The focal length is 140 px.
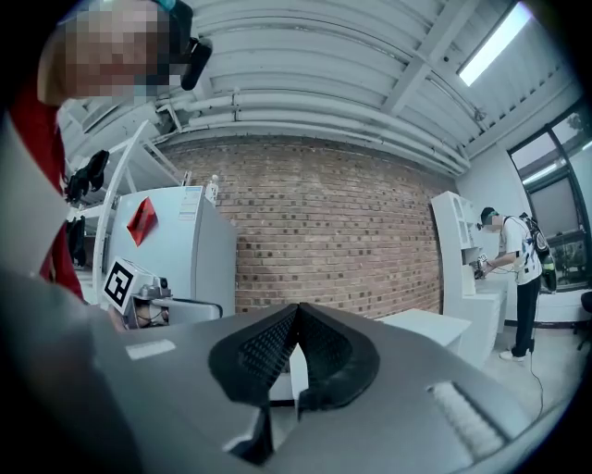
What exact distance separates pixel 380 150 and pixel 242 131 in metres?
1.625

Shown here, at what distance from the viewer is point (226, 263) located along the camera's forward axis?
728 mm

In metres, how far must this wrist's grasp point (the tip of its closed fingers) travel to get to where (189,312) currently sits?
0.153

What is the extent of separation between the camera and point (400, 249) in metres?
1.164

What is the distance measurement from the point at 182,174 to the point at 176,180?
3.61 inches

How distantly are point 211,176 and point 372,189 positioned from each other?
1.544m

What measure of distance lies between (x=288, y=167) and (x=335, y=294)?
1.161 meters

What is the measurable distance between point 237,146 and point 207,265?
1.249 metres

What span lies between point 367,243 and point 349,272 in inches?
11.99

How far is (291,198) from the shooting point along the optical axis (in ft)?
3.717

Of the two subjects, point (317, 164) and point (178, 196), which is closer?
point (178, 196)

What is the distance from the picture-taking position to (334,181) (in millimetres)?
1220

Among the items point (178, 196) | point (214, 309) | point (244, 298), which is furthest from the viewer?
point (244, 298)

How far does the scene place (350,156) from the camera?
132.1 cm

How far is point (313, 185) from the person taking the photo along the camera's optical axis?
3.886ft

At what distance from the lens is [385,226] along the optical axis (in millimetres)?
1191

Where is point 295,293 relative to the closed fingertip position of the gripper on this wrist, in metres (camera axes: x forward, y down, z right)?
(0.873, 0.372, -0.006)

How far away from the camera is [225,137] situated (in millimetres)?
1222

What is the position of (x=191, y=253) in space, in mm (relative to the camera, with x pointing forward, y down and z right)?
(396, 60, -348)

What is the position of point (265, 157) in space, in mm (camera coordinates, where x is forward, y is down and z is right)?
(1197, -726, -304)

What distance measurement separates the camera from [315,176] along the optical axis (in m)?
1.209

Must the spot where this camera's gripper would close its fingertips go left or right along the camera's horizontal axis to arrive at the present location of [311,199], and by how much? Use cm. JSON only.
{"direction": "right", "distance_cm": 12.4}

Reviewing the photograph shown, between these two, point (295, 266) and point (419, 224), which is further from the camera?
point (419, 224)

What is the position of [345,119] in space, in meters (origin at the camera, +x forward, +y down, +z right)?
(1.062, -1.091, 0.455)

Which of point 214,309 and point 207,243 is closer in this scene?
point 214,309

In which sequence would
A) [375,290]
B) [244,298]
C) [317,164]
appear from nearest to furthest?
1. [244,298]
2. [375,290]
3. [317,164]

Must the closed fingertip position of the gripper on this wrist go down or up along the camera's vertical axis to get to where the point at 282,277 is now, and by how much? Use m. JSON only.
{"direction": "down", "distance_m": 0.255}
